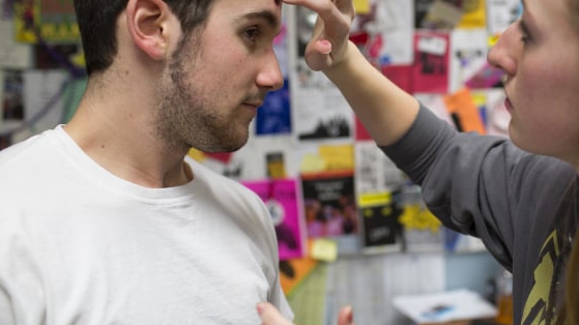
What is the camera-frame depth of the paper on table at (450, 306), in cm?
216.8
